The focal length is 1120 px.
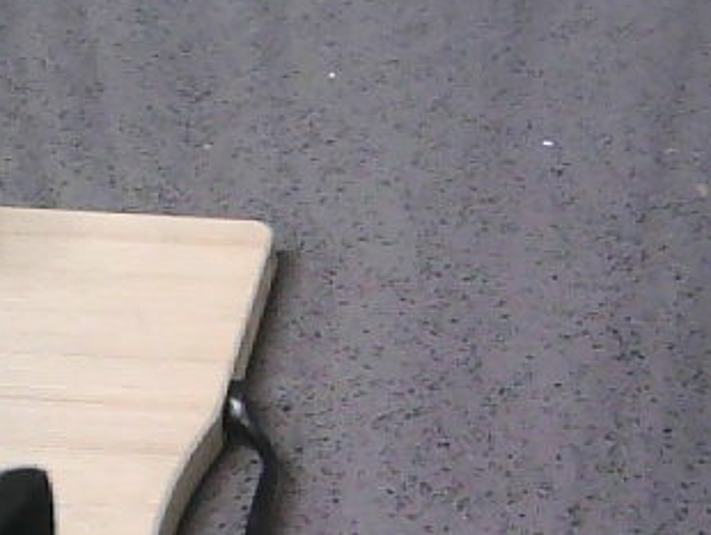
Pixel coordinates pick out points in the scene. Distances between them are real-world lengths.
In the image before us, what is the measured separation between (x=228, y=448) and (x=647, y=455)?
13.7 cm

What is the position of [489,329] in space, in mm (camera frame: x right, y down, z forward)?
(50, 23, 412)

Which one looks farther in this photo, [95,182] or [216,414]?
[95,182]

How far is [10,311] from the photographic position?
0.403 metres

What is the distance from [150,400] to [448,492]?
99 millimetres

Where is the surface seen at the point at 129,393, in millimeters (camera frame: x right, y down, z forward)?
(-72, 40, 368)

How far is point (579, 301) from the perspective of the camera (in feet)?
1.382

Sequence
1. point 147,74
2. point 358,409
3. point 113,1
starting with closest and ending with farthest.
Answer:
point 358,409 → point 147,74 → point 113,1

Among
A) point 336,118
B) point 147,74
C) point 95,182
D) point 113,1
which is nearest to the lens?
point 95,182

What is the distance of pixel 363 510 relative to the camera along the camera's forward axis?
351 millimetres

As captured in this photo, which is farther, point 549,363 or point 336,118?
point 336,118

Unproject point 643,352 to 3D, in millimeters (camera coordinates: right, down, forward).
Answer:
(104, 31, 399)

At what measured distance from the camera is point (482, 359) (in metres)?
0.399

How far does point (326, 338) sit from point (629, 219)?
14.2 centimetres

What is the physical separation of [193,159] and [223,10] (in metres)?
0.144

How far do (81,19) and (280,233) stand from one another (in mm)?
221

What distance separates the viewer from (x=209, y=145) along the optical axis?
51.1 centimetres

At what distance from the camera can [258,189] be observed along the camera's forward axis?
48.5cm

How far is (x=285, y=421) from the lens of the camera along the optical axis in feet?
1.250

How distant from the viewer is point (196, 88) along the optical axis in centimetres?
55.0

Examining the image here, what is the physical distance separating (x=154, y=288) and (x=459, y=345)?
0.364 feet

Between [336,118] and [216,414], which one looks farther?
[336,118]

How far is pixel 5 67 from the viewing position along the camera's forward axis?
571 millimetres
